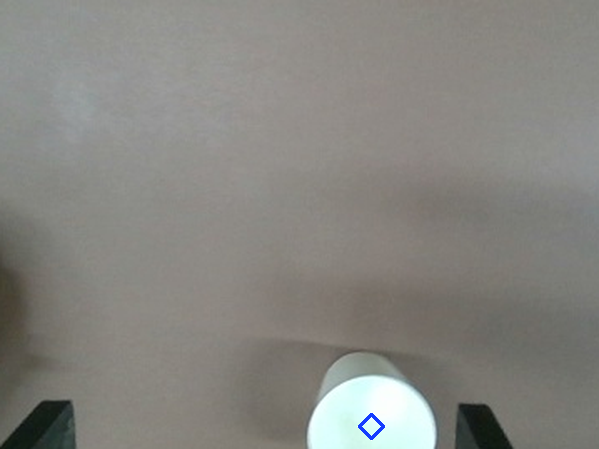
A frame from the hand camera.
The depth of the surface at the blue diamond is 397mm.
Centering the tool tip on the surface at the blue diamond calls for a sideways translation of 50mm right.
